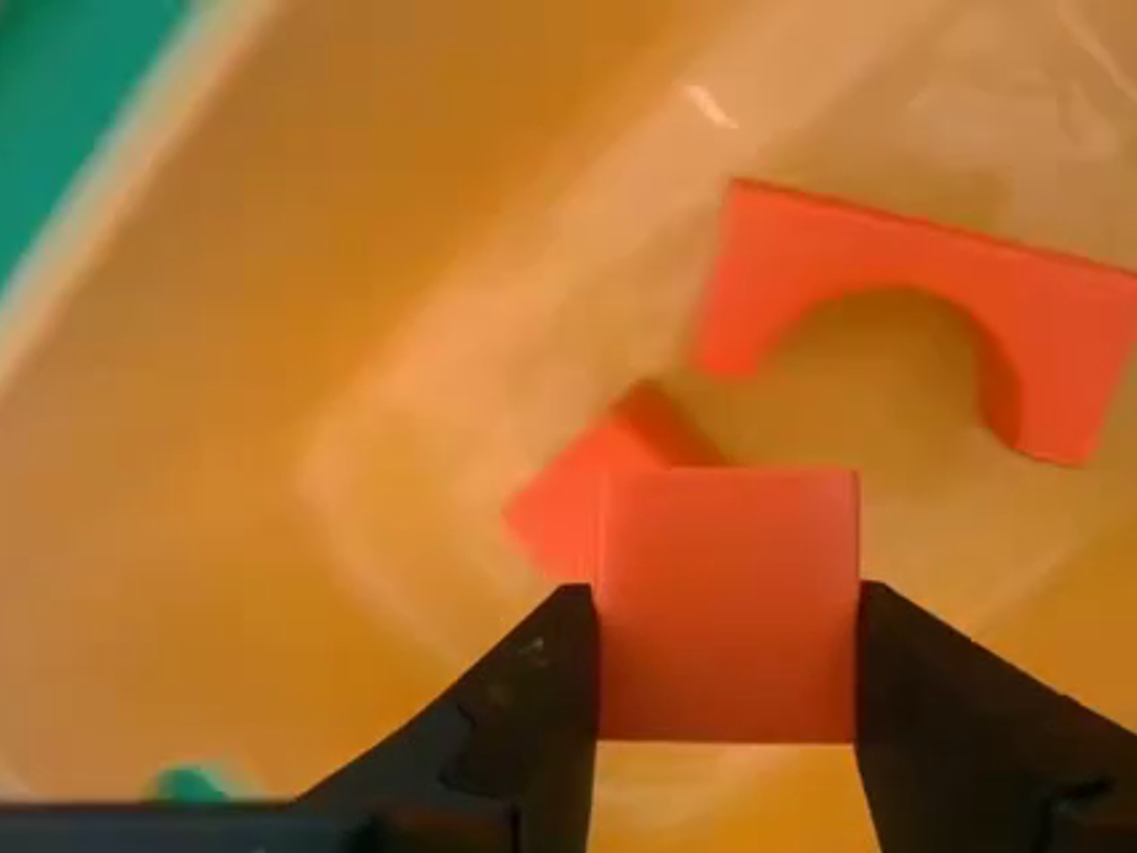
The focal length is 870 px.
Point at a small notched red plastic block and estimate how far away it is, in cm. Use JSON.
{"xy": [726, 589], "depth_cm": 10.2}
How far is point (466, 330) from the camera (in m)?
0.166
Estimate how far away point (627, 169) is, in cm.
15.4
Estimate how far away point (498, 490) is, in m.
0.176
